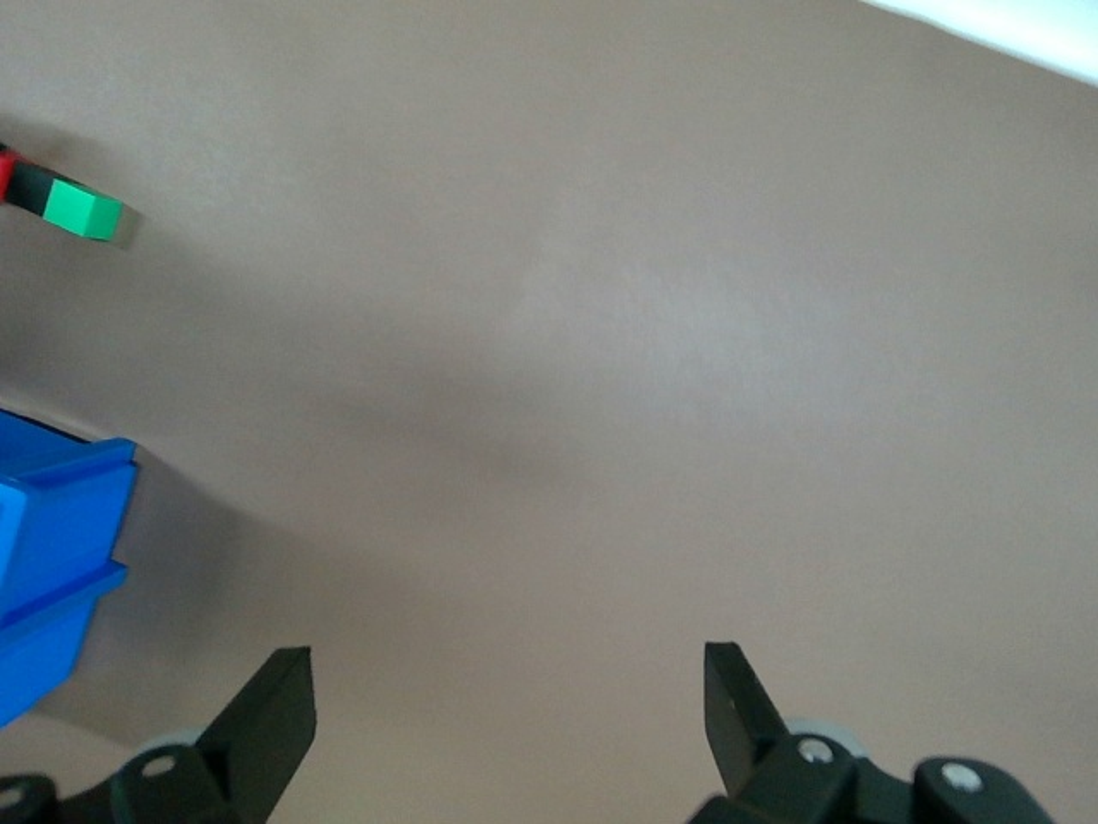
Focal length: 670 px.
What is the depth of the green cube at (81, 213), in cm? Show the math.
Real size ≈ 3.9 cm
Edge pixels: (73, 233), (91, 190)
Size in the image = √((91 - 73)² + (233 - 190)²) = 47 px
Distance from the camera = focal length · real size / size in the image = 670 · 3.9 / 47 = 55.6 cm
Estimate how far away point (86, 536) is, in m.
0.551
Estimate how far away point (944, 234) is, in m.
0.533
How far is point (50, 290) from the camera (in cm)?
59.4
